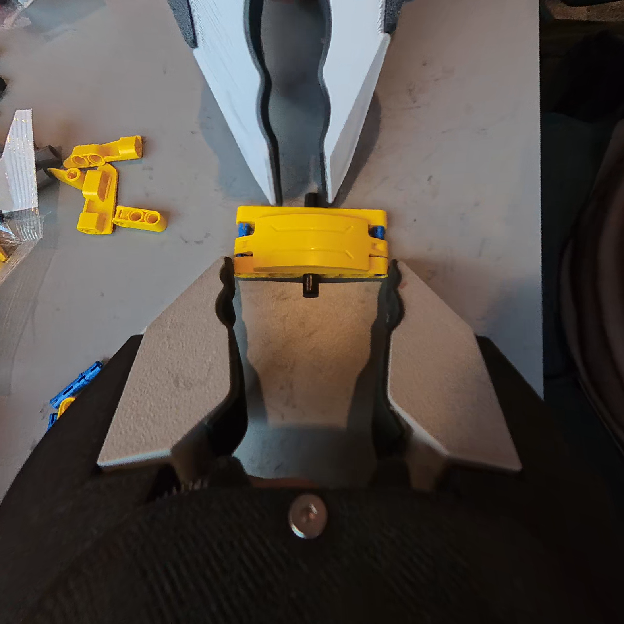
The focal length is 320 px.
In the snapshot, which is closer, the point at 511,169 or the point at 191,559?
the point at 191,559

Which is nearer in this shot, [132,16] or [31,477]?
[31,477]

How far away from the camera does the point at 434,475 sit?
0.218 ft

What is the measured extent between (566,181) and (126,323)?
0.336m

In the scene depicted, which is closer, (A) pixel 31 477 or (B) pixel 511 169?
(A) pixel 31 477

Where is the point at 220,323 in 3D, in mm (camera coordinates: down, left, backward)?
(3, 27, -94)

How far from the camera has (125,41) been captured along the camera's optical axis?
17.3 cm

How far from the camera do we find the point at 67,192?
0.517 feet

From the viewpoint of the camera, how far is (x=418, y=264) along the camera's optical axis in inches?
5.99

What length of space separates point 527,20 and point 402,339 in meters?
0.222

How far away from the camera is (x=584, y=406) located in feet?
0.770

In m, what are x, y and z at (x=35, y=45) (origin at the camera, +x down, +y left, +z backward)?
(-0.151, 0.157, -0.172)

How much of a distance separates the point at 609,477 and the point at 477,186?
22.2 centimetres

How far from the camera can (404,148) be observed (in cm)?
16.2

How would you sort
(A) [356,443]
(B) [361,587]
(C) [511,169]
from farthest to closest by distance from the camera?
(C) [511,169] > (A) [356,443] > (B) [361,587]

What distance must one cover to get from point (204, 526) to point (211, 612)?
0.010 metres

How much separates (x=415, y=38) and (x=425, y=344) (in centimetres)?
18.9

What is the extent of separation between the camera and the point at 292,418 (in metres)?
0.141

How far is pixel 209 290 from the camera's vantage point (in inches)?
4.28

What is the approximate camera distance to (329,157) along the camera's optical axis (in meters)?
0.129

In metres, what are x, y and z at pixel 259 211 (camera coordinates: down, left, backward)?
(-0.047, 0.024, -0.147)

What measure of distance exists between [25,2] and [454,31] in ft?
0.764

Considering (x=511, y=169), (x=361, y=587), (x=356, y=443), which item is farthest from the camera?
(x=511, y=169)
